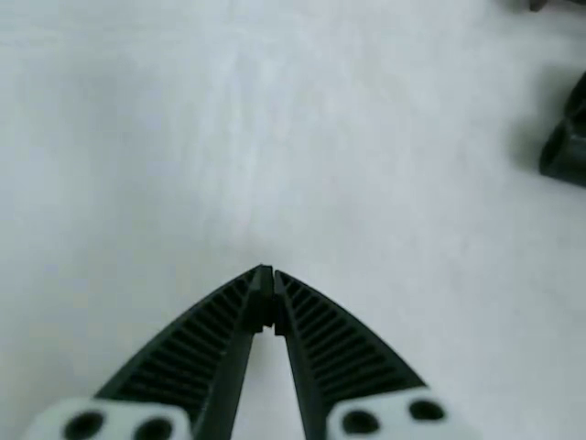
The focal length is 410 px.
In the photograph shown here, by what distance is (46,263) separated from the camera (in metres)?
0.16

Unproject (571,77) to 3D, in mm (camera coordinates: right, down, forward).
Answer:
(90, -46, 134)

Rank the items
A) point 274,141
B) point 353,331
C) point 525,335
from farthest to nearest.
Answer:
point 274,141 → point 525,335 → point 353,331

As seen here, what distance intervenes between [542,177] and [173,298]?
13.1 centimetres

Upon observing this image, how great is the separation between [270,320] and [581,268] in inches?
3.81

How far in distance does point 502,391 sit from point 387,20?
12.8 cm

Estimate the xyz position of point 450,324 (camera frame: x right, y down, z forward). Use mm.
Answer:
(50, 33, 132)

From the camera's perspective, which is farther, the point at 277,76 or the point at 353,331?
the point at 277,76

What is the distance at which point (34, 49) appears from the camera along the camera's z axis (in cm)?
17.2

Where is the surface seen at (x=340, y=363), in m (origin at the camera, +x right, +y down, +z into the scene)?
(0.010, 0.032, 0.091)

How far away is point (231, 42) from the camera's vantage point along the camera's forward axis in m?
0.15

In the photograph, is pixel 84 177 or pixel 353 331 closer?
pixel 353 331

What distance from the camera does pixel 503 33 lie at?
13.8 centimetres

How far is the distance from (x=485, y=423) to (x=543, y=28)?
12.8 centimetres

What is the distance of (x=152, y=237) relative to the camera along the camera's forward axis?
15.4 centimetres

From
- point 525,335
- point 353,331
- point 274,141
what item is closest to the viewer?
point 353,331

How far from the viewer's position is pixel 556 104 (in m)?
0.13

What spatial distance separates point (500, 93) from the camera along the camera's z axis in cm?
13.7

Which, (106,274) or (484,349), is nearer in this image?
(484,349)

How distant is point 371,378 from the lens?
87mm

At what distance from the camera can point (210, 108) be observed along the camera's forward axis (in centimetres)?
15.5

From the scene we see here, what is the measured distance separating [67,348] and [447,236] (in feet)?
0.47

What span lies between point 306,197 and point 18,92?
0.425ft
